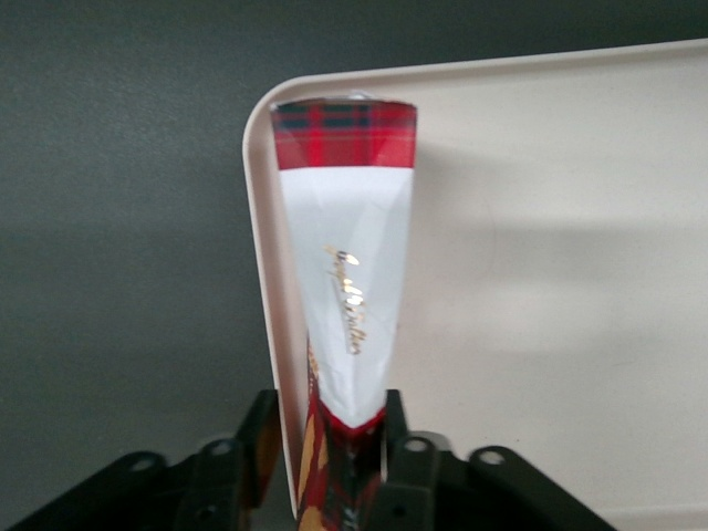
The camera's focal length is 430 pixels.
Query: Looking at the wrist camera feed, what's the up/down separation between the tray near (553, 243) and the gripper's pointing line (centimeters)? No need to be exact.
Result: up 6 cm
Query: What is the remaining forward travel for the fingers to reach the tray near (553, 243) (centimeters)? No need to be exact.
Result: about 7 cm
Query: distance from fingertips to the red cookie box near (344, 278) (centimeters)? No need to be exact.
Result: about 7 cm
Query: From the jaws, how far left or right is the tray near (553, 243) (centimeters)? No need to be exact.
Result: right 12 cm
